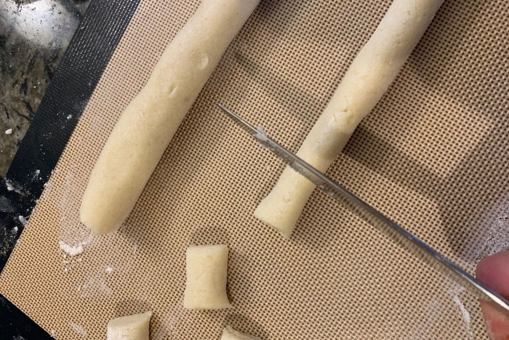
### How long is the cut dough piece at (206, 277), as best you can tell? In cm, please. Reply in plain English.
Roughly 2.8 cm.

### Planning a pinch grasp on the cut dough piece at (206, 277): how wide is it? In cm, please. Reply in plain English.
That'd be about 1.8 cm.

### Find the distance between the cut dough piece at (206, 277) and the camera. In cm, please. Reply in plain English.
Somewhere near 20.6 cm.

